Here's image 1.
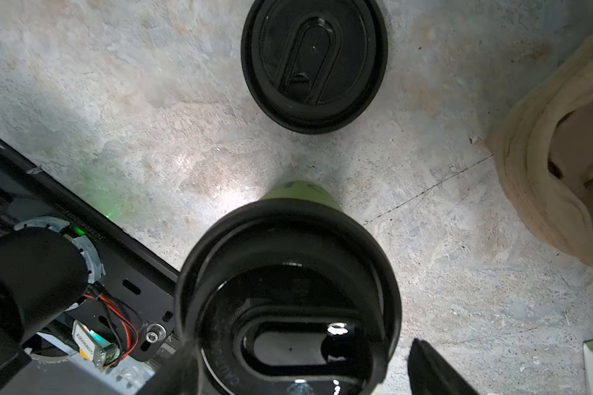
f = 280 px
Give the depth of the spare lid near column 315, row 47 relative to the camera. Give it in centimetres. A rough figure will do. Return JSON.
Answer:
{"value_cm": 16}
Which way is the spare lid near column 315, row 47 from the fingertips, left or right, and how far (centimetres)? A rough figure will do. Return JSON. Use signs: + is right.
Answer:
{"right_cm": 1}
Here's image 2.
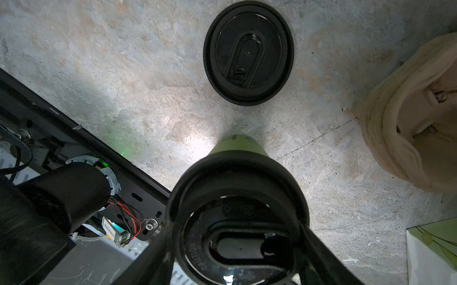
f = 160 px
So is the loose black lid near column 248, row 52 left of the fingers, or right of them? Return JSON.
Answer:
{"value": "right"}
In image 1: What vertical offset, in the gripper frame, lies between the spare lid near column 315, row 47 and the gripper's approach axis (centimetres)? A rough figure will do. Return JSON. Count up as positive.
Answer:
{"up_cm": 9}
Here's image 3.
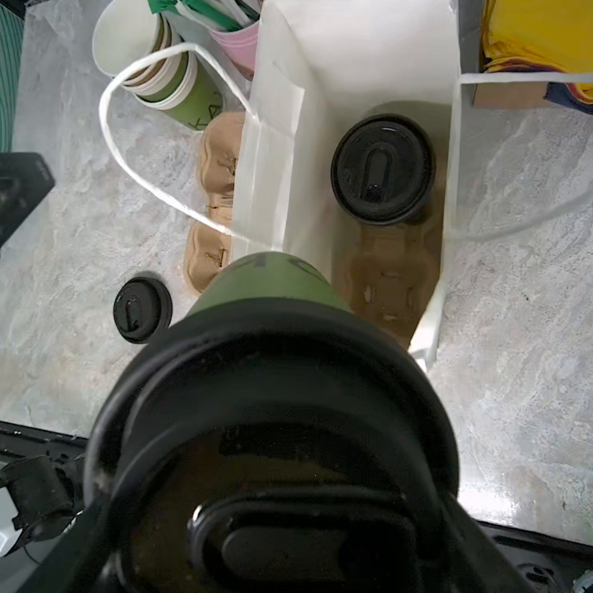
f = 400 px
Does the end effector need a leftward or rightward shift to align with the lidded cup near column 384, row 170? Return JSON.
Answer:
{"value": "right"}
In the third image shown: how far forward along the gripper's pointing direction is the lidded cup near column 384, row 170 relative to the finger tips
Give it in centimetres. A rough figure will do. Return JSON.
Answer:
{"value_cm": 28}
